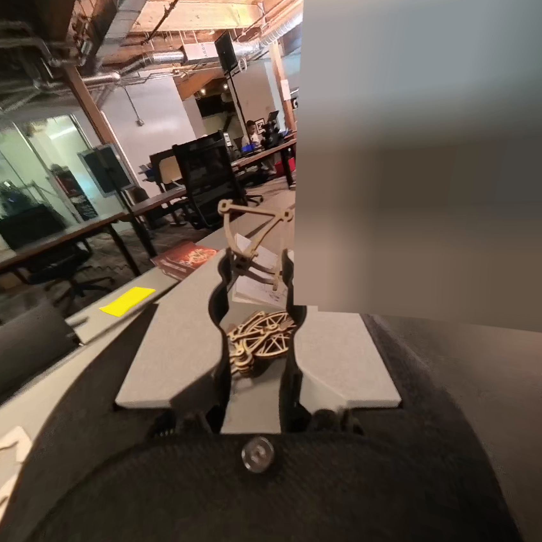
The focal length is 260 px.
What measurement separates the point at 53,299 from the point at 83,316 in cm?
350.0

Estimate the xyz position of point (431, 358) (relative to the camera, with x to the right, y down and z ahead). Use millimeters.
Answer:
(117, 66, 194)

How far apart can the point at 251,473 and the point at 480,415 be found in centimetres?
17.2

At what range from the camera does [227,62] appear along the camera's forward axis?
115.24 inches

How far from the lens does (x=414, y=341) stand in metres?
0.21

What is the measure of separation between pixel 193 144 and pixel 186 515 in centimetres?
223.0

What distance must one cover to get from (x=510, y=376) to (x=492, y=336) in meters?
0.04

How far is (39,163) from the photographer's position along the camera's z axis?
4.72m

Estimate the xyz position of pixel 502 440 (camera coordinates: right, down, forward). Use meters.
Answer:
(0.123, 0.091, 0.141)

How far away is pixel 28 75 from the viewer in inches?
153.02

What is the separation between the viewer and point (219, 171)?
85.29 inches

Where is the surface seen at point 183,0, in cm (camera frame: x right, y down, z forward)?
(-159.8, -479.1, 467.9)

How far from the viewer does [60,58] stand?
363.3cm

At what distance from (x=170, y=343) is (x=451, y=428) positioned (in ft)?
0.24

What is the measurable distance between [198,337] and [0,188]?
6681 mm

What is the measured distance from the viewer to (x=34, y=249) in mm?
1642

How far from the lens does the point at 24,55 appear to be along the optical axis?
364.3 cm

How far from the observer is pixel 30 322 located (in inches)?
16.03
